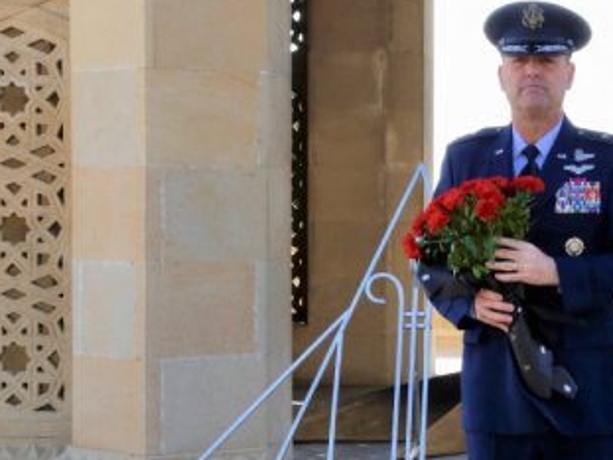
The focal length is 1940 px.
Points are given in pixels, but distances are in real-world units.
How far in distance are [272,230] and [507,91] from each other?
10.5 ft

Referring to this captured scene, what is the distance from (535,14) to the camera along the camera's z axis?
5380mm

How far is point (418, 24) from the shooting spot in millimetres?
13594

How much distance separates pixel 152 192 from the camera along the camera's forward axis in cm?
831

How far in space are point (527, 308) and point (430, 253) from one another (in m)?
0.31

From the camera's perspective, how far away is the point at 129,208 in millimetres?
8349

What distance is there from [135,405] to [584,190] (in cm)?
342

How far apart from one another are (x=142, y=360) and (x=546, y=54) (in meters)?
3.39

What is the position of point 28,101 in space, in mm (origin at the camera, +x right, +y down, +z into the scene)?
(-1263, -582, 9029)

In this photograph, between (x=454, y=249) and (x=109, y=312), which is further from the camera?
(x=109, y=312)

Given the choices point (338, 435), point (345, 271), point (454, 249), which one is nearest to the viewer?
point (454, 249)

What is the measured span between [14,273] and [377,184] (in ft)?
15.7

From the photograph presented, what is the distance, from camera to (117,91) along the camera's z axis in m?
8.40

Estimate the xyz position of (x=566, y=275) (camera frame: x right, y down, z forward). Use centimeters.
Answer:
(71, 12, 527)

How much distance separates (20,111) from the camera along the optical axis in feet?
29.8

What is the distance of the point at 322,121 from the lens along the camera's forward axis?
13.5 meters

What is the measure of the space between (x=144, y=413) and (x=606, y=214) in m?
3.38

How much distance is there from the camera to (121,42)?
330 inches

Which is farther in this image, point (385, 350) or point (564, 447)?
point (385, 350)

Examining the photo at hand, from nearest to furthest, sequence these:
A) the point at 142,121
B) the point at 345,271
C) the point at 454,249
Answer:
1. the point at 454,249
2. the point at 142,121
3. the point at 345,271

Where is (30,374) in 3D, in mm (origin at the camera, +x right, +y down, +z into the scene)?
(-1267, 664, 9059)

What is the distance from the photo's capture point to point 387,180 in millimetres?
13468
